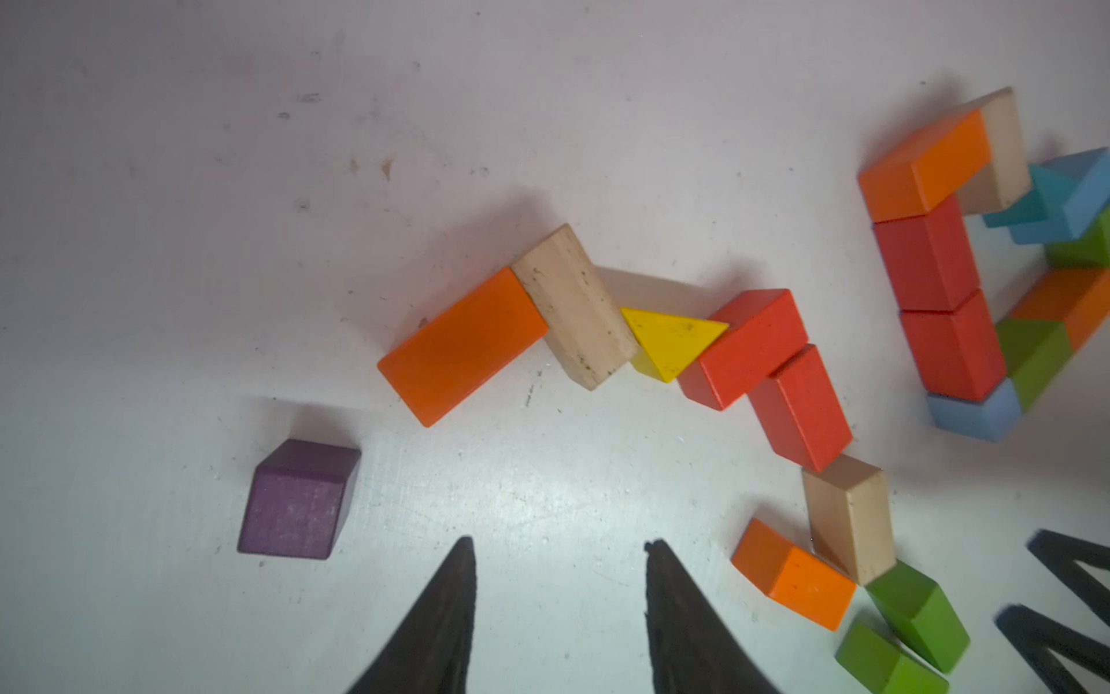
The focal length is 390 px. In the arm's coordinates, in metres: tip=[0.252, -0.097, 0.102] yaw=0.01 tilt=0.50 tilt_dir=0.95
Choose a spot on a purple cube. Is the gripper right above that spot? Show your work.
Purple cube: pixel (302, 485)
Where the gripper would land: (496, 443)
Gap right in the image: about -0.072 m
Gap up in the image: about 0.002 m
Image right, in the arm's axes = (cos(yaw), sin(yaw)) = (cos(0.01), sin(0.01)) = (1.000, 0.010)
Image up, in the arm's axes = (-sin(yaw), cos(yaw)) = (-0.010, 1.000)
Move = gap right * image right + gap up * image up = -0.072 * (1.000, 0.010) + 0.002 * (-0.010, 1.000) = (-0.072, 0.001) m
Target = tip + move = (0.252, -0.097) + (-0.072, 0.001) = (0.180, -0.096) m
Distance to move = sqrt((-0.072)^2 + 0.001^2) = 0.072 m
Lined up (within 0.02 m)? 0.072 >= 0.02, so no
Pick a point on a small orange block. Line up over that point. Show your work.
Small orange block: pixel (795, 579)
Where the gripper would land: (496, 443)
Gap right in the image: about 0.153 m
Gap up in the image: about -0.077 m
Image right, in the arm's axes = (cos(yaw), sin(yaw)) = (cos(0.01), sin(0.01)) = (1.000, 0.010)
Image up, in the arm's axes = (-sin(yaw), cos(yaw)) = (-0.010, 1.000)
Move = gap right * image right + gap up * image up = 0.153 * (1.000, 0.010) + (-0.077) * (-0.010, 1.000) = (0.154, -0.075) m
Target = tip + move = (0.252, -0.097) + (0.154, -0.075) = (0.406, -0.172) m
Distance to move = sqrt(0.154^2 + (-0.075)^2) = 0.171 m
Lined up before moving (within 0.02 m)? 0.171 >= 0.02, so no
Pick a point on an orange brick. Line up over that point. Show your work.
Orange brick: pixel (942, 155)
Where the gripper would land: (496, 443)
Gap right in the image: about 0.236 m
Gap up in the image: about 0.134 m
Image right, in the arm's axes = (cos(yaw), sin(yaw)) = (cos(0.01), sin(0.01)) = (1.000, 0.010)
Image up, in the arm's axes = (-sin(yaw), cos(yaw)) = (-0.010, 1.000)
Move = gap right * image right + gap up * image up = 0.236 * (1.000, 0.010) + 0.134 * (-0.010, 1.000) = (0.235, 0.136) m
Target = tip + move = (0.252, -0.097) + (0.235, 0.136) = (0.487, 0.039) m
Distance to move = sqrt(0.235^2 + 0.136^2) = 0.272 m
Lined up before moving (within 0.02 m)? 0.272 >= 0.02, so no
